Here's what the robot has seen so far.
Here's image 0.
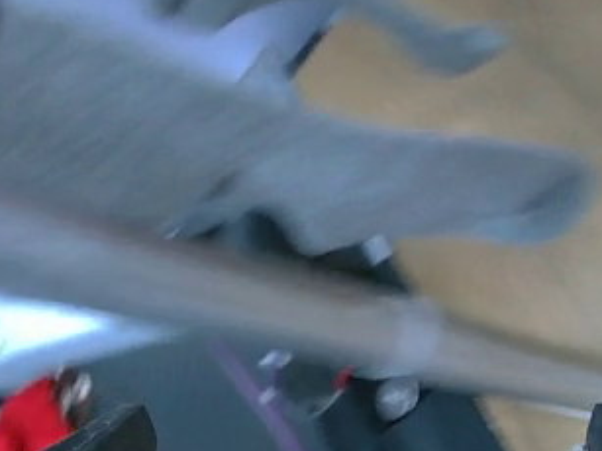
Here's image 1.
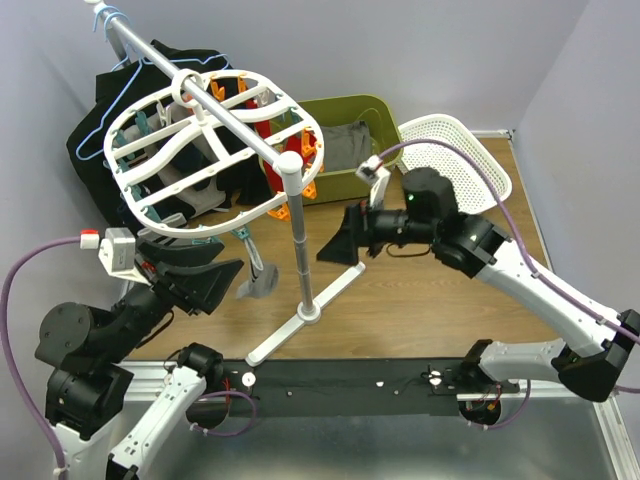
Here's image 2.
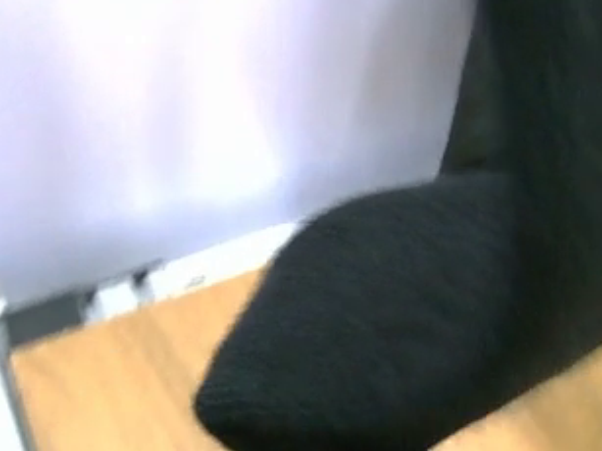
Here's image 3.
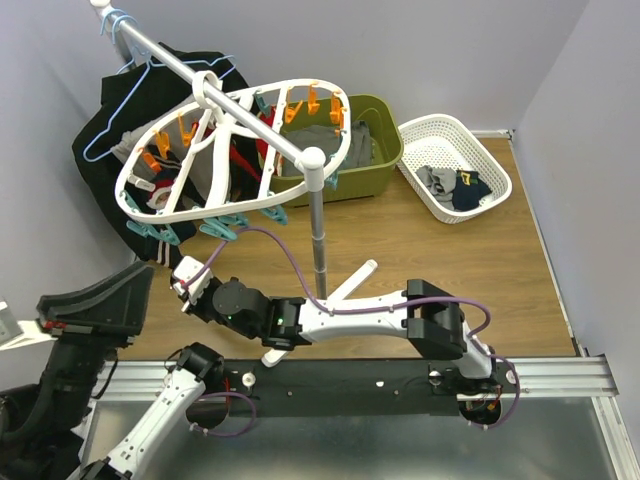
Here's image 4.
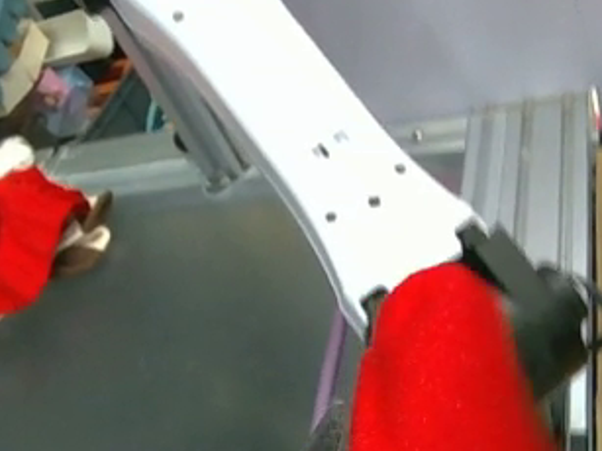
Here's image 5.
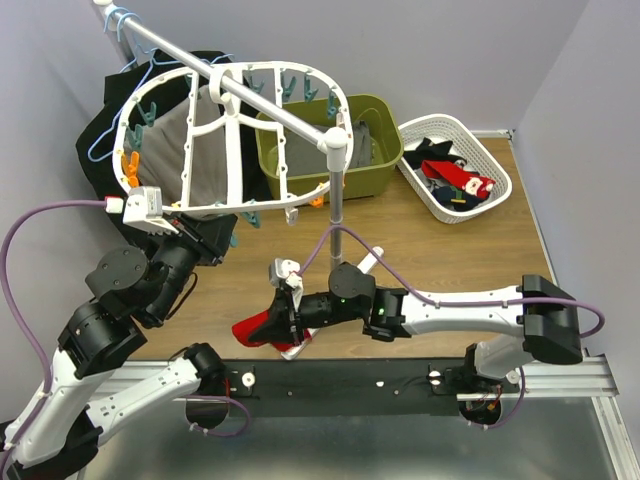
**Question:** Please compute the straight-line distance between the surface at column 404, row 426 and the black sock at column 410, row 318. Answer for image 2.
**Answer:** The real-world distance between the surface at column 404, row 426 and the black sock at column 410, row 318 is approximately 1.3 centimeters.

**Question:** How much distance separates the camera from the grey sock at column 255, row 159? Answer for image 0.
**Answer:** Measured from the camera, the grey sock at column 255, row 159 is 28.1 centimeters away.

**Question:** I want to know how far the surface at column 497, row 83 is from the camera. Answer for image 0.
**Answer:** The surface at column 497, row 83 has a depth from the camera of 54.7 centimeters.

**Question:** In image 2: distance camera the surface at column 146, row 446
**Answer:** The camera sees the surface at column 146, row 446 at a depth of 37.4 centimeters.

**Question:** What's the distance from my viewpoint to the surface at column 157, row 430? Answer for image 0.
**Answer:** The depth of the surface at column 157, row 430 is 73.9 centimeters.

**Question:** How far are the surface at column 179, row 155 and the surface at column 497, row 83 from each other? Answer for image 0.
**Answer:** The actual distance between the surface at column 179, row 155 and the surface at column 497, row 83 is close to 33.8 centimeters.

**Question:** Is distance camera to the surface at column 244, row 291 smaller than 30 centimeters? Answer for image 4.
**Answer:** Nope

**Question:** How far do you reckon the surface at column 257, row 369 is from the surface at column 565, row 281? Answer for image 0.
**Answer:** A string stretched from the surface at column 257, row 369 to the surface at column 565, row 281 would measure 29.0 centimeters.

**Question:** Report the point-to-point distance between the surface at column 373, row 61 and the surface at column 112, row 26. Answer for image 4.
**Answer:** Taking depth into account, the surface at column 373, row 61 and the surface at column 112, row 26 are 24.0 centimeters apart.

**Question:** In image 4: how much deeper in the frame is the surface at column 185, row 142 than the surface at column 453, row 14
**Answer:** Relative to the camera, the surface at column 185, row 142 is deeper than the surface at column 453, row 14 by 11.3 centimeters.

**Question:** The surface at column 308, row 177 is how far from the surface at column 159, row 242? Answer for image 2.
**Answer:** Measured in 3D, the distance from the surface at column 159, row 242 to the surface at column 308, row 177 is 9.7 centimeters.

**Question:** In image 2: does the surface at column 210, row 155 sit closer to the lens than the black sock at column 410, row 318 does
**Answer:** Nope

